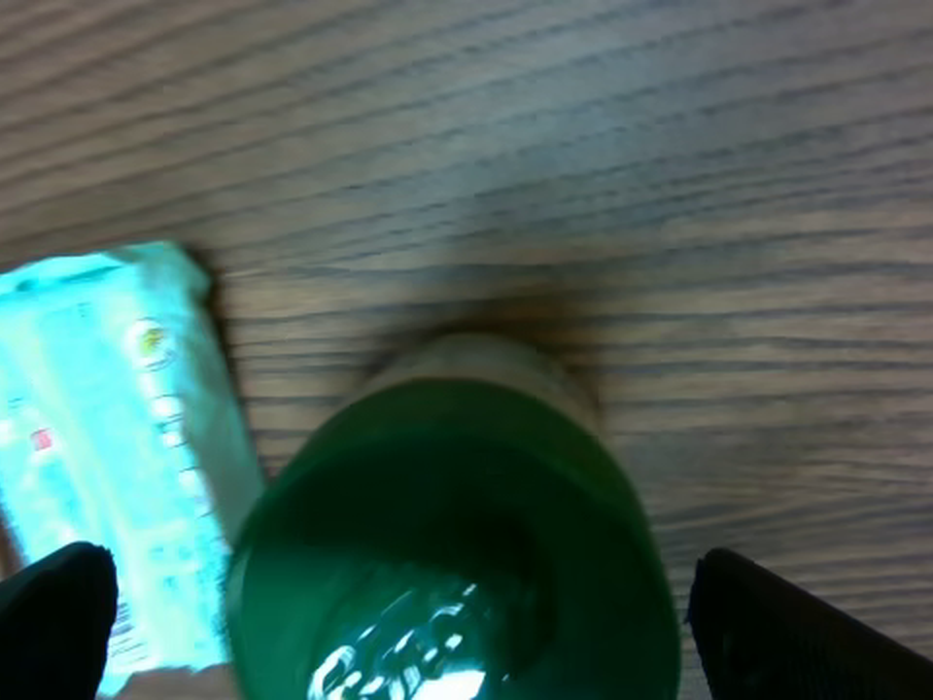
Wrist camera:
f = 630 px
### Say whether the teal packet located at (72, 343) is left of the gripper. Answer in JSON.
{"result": true}

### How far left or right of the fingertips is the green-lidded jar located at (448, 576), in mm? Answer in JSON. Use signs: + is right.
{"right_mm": 6}

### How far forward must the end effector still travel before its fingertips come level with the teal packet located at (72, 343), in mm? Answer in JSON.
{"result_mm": 66}

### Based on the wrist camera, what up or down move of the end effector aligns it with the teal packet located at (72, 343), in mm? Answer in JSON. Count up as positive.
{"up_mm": 9}

